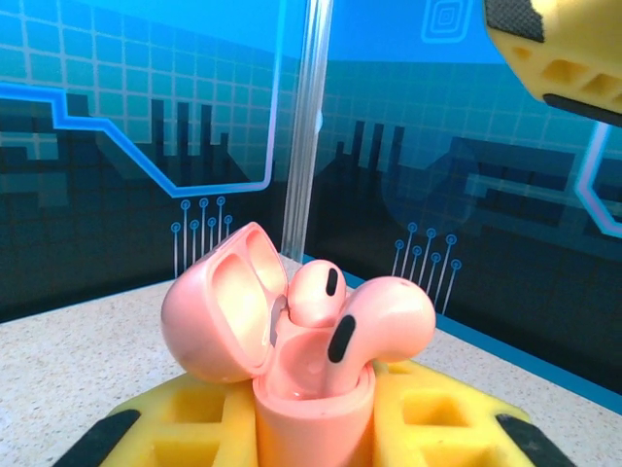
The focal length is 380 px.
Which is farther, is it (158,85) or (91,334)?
(158,85)

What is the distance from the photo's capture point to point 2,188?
467 millimetres

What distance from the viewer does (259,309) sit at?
77mm

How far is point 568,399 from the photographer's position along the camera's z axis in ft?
1.546

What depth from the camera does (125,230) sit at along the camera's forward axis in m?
0.599

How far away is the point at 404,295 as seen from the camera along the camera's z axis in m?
0.067

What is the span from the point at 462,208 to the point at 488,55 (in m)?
0.232

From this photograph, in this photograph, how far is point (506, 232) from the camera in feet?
1.889

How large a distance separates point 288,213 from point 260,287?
767 mm

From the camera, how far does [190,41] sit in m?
0.588

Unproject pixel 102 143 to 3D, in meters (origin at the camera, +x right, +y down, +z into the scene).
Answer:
(-0.299, -0.128, 0.538)

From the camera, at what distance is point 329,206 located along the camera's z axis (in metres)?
0.804

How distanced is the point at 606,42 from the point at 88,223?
611 millimetres

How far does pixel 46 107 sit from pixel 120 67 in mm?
112

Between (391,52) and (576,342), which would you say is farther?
(391,52)

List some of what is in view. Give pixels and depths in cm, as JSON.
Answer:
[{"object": "salmon-pink charging case", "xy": [311, 399], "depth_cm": 6.3}]

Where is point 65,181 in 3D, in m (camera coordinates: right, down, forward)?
(-0.339, -0.071, 0.517)

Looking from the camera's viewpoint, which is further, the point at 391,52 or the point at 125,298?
the point at 391,52
